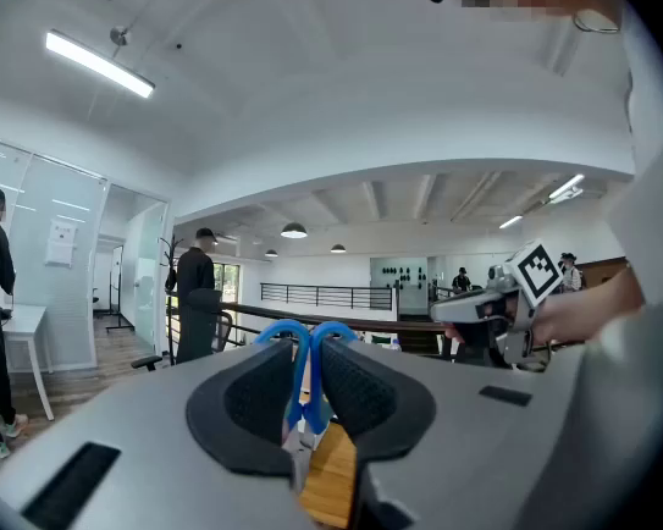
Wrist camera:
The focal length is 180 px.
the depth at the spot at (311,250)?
22.2 feet.
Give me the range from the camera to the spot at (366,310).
21.4 feet.
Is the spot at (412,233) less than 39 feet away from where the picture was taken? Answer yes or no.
Yes.
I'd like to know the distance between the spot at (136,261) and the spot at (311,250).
17.5 feet.
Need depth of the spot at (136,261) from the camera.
7.0 feet.
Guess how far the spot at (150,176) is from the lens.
5.5 feet.
